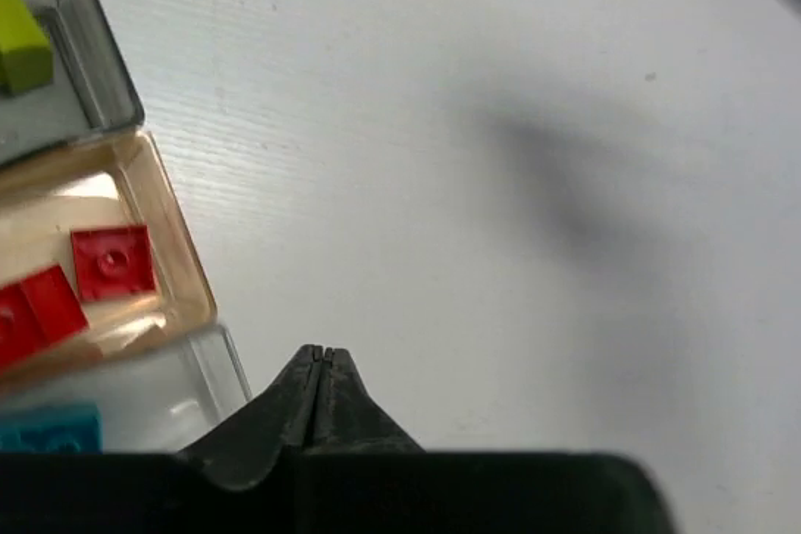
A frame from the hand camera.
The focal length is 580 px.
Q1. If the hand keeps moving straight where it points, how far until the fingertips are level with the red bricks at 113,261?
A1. 9.0cm

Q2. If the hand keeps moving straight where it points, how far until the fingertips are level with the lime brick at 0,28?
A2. 12.1cm

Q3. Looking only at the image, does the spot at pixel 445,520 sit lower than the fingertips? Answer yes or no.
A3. Yes

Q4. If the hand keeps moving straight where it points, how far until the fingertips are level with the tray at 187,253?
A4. 7.4cm

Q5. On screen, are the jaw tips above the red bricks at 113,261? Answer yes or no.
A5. No

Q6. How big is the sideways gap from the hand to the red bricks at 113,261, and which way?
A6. Left by 9.7cm

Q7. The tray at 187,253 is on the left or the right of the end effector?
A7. Left

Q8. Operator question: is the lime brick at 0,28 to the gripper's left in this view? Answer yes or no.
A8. Yes

